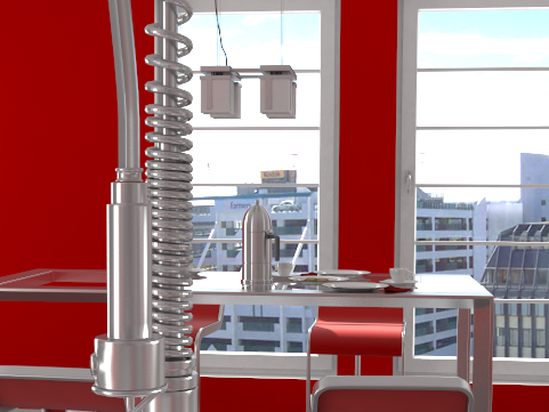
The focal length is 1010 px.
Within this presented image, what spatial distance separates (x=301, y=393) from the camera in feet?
17.9

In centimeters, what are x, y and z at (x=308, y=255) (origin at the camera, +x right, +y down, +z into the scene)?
(19, 27, 557)

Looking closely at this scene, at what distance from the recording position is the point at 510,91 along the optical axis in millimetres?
5453

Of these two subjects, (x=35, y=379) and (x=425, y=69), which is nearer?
(x=35, y=379)

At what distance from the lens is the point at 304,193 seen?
5567 mm

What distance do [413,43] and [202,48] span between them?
1.15m

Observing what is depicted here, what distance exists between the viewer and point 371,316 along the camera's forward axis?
14.6 ft

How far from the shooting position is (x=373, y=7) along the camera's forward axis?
540 cm

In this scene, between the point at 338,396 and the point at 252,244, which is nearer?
the point at 338,396

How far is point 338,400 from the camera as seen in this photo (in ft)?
8.28

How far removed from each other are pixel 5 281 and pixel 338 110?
2563 millimetres

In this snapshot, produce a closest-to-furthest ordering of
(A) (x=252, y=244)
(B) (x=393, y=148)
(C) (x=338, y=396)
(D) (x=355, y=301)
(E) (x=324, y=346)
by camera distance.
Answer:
(C) (x=338, y=396) → (D) (x=355, y=301) → (A) (x=252, y=244) → (E) (x=324, y=346) → (B) (x=393, y=148)

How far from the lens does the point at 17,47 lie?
5587mm

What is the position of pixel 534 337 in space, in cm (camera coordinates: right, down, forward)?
(140, 71, 545)

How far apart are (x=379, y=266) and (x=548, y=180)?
3.31ft

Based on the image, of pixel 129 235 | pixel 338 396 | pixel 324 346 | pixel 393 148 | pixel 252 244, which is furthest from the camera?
pixel 393 148

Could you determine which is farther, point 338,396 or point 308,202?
point 308,202

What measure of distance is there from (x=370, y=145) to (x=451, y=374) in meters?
1.33

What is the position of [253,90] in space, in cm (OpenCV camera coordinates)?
(-11, -63, 559)

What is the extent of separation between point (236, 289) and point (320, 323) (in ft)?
4.06

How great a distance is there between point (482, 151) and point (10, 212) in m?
2.60

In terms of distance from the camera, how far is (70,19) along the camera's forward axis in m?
5.56

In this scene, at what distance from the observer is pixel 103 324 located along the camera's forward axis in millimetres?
5562
